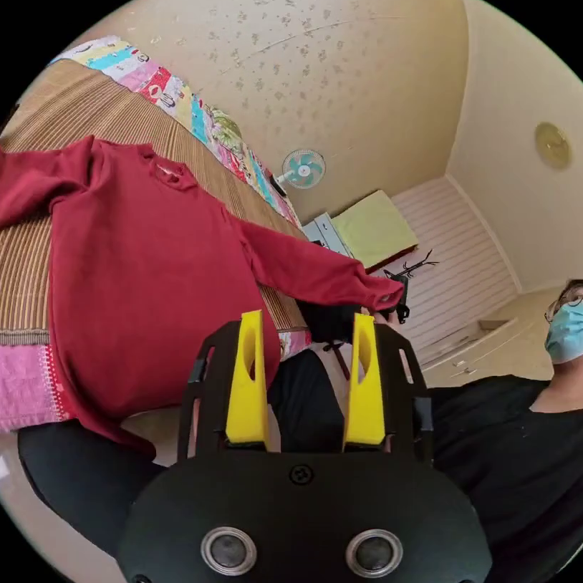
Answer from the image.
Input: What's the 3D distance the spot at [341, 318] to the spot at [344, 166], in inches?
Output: 87.4
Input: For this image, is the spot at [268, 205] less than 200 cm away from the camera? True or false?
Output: true
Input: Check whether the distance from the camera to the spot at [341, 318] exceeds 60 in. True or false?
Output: false
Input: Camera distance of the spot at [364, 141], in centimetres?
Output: 189.3
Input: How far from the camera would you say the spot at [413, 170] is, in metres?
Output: 2.495
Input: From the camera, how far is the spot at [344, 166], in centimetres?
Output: 218.9
